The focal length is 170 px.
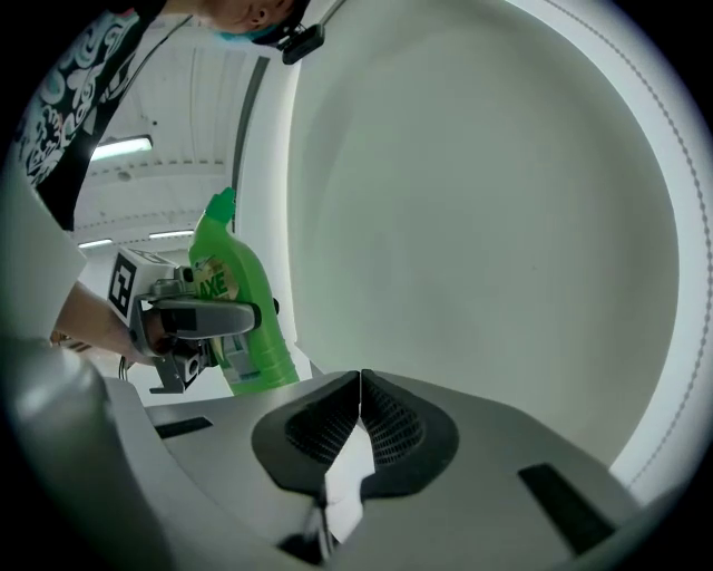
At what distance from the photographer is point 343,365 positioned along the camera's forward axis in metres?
0.40

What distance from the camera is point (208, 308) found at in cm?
11.4

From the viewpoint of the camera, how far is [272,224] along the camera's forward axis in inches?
22.41

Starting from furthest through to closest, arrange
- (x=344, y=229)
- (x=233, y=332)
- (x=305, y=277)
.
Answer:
1. (x=305, y=277)
2. (x=344, y=229)
3. (x=233, y=332)

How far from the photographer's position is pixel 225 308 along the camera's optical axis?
122mm

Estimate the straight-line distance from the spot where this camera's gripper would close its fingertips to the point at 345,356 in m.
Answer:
0.31

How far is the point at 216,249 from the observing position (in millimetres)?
135

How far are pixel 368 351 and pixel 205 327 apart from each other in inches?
10.97

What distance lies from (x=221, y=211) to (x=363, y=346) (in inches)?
12.65

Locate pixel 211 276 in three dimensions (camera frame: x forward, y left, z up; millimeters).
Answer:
(134, 143, 10)

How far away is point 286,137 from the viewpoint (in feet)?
1.86

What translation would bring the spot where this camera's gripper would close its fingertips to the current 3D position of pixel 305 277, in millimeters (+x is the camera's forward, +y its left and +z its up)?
(395, 153, 81)

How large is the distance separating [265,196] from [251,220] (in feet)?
0.36

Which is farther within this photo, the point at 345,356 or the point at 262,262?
the point at 262,262

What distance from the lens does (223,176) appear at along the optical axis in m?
1.84

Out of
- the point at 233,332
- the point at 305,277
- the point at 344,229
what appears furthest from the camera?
the point at 305,277

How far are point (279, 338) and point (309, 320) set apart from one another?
14.53 inches

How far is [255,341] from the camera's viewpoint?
144 millimetres

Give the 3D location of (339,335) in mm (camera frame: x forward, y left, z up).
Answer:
(397, 46, -118)

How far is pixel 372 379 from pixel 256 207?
0.68 m

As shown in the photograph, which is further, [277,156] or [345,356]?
[277,156]

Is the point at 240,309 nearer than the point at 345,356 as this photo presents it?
Yes

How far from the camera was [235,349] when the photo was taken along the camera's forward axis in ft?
0.46

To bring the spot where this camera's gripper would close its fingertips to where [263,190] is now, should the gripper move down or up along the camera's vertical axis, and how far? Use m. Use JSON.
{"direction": "up", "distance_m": 0.420}

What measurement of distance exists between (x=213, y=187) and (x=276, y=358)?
12.156 feet

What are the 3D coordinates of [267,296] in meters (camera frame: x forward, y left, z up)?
(0.156, 0.090, -0.010)
